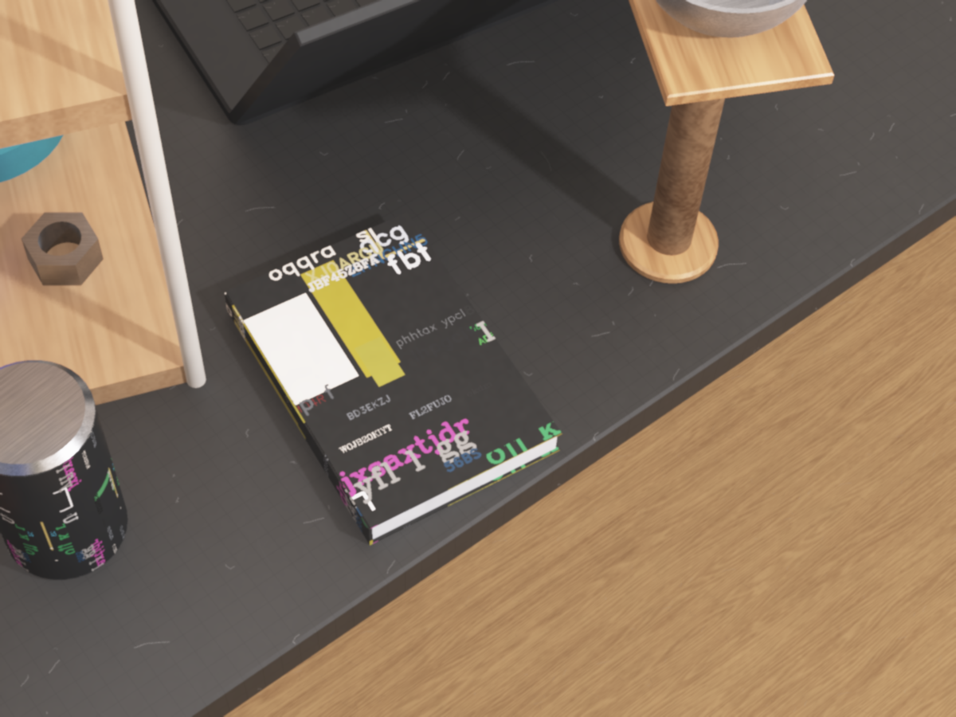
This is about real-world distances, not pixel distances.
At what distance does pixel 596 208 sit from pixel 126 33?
39.7 cm

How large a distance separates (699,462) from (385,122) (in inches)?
38.80

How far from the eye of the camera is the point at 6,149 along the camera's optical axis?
1010 mm

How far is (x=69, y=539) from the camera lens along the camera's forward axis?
864mm

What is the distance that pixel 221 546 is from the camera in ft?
3.006

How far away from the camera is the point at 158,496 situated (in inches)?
36.67

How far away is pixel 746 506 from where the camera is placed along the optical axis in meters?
1.947

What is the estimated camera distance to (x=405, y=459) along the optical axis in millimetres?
927

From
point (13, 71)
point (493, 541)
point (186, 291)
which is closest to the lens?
point (13, 71)

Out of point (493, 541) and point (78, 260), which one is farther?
point (493, 541)

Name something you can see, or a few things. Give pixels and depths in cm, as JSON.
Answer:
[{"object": "book", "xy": [391, 376], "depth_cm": 95.7}]

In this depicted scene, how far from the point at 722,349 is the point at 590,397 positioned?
0.087m

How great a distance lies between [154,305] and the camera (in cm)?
98.0

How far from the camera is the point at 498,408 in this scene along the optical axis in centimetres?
94.7

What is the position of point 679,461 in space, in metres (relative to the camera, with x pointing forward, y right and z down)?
(1.977, 0.236, 0.121)

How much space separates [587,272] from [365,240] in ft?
0.448

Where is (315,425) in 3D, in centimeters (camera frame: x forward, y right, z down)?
(93.7, -9.1, 3.7)

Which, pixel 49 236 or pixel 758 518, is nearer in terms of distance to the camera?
pixel 49 236
